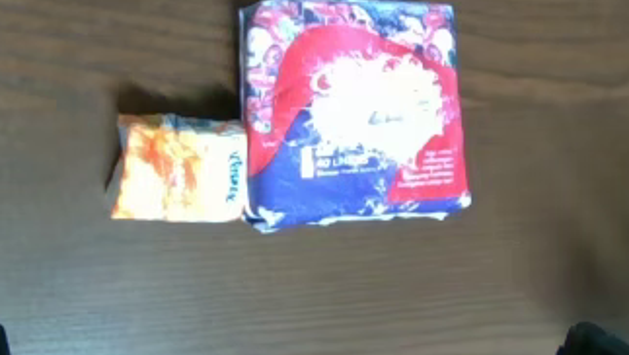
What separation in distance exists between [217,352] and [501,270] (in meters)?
0.21

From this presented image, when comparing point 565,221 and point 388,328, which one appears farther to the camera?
point 565,221

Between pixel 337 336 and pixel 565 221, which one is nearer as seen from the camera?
pixel 337 336

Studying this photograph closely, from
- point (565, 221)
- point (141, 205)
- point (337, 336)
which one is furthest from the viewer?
point (565, 221)

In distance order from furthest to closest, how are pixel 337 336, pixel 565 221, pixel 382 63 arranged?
pixel 565 221 > pixel 337 336 > pixel 382 63

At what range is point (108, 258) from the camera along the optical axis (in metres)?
0.34

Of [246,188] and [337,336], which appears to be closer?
[246,188]

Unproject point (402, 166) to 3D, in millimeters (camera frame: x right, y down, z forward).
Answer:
(47, -6, 348)

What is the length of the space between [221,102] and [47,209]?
0.11 metres

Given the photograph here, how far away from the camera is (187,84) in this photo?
357 mm

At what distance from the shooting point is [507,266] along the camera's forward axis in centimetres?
45.4

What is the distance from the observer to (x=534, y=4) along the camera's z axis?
0.46 m

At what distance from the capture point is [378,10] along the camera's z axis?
34.5cm

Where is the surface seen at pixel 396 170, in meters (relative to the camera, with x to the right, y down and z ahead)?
(0.044, -0.004, 0.347)

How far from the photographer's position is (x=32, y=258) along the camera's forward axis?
32.5 cm

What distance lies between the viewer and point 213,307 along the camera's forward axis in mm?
367

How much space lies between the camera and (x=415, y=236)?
422 millimetres

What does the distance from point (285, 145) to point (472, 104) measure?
17.3cm

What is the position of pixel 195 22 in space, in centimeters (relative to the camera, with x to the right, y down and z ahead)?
(-6.9, -9.0, 35.8)

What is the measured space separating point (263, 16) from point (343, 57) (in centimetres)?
4.7

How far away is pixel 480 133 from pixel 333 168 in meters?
0.15

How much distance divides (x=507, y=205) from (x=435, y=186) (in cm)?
11.5

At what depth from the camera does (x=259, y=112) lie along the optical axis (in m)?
0.32
